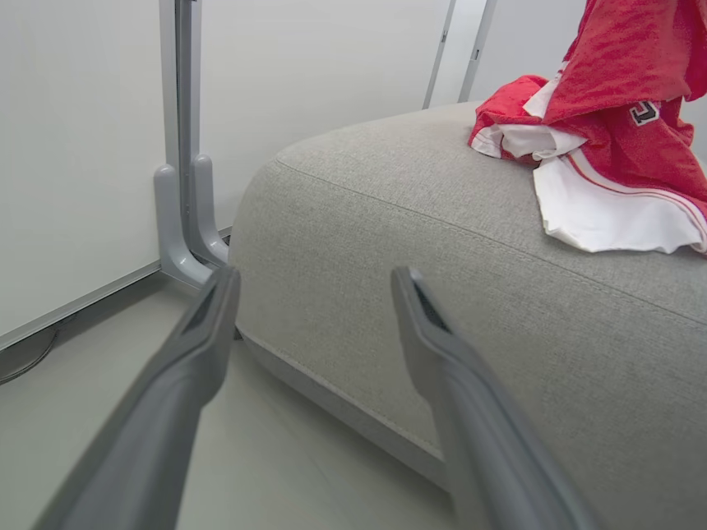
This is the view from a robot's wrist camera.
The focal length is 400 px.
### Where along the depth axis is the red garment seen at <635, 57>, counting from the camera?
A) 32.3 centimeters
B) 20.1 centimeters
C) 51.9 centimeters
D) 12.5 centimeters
A) 32.3 centimeters

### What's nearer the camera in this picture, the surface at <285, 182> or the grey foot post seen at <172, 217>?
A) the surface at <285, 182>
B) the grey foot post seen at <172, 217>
A) the surface at <285, 182>

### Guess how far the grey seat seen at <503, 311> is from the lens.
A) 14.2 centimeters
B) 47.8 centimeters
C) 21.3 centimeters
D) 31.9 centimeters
D) 31.9 centimeters

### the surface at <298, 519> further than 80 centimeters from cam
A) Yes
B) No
B) No

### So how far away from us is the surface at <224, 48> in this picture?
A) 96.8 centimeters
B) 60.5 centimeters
B) 60.5 centimeters

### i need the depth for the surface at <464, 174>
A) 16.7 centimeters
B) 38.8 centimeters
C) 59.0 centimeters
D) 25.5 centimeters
B) 38.8 centimeters

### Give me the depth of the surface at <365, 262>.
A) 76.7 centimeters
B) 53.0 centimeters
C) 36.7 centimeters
C) 36.7 centimeters

